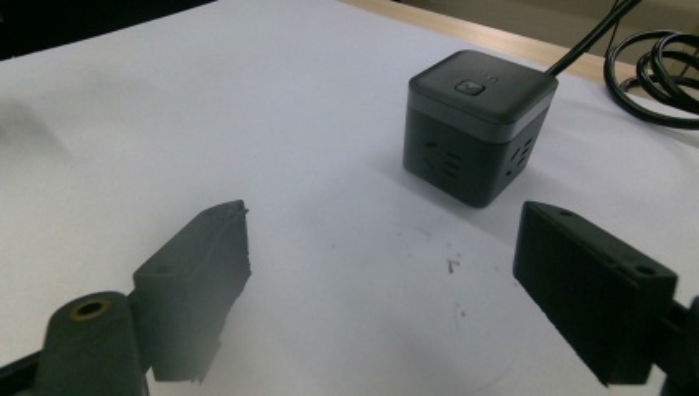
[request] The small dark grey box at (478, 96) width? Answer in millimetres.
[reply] 73 mm, roughly.
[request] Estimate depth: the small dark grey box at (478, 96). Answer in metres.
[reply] It's roughly 0.171 m from the lens.
